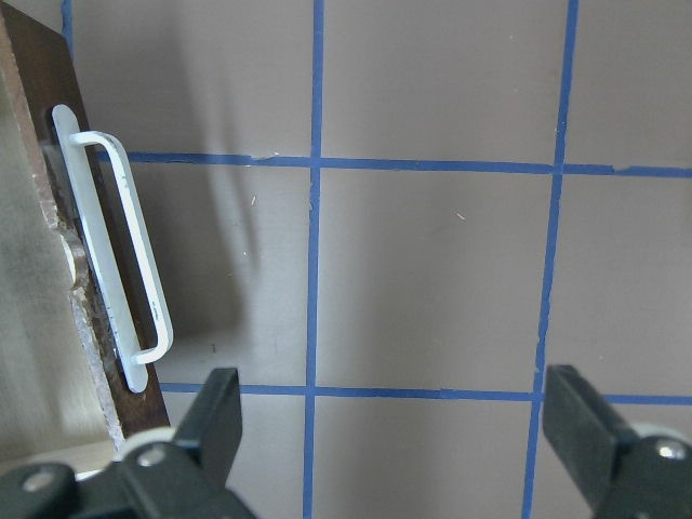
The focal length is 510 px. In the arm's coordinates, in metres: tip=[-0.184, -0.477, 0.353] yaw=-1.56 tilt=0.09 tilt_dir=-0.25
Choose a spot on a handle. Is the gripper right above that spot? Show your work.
Handle: at (72, 140)
Where the gripper would land: (367, 253)
Gap right in the image ≈ -0.200 m
Gap up in the image ≈ 0.098 m
Image right, in the arm's axes = (cos(yaw), sin(yaw)) = (cos(-1.56), sin(-1.56)) = (0.011, -1.000)
Image up, in the arm's axes = (-sin(yaw), cos(yaw)) = (1.000, 0.011)
Move = gap right × image right + gap up × image up = -0.200 × (0.011, -1.000) + 0.098 × (1.000, 0.011) = (0.096, 0.201) m
Goal = tip + move = (-0.184, -0.477) + (0.096, 0.201) = (-0.088, -0.276) m
Length of the move = √(0.096² + 0.201²) = 0.223 m
Lined up (within 0.02 m)? 0.223 ≥ 0.02, so no
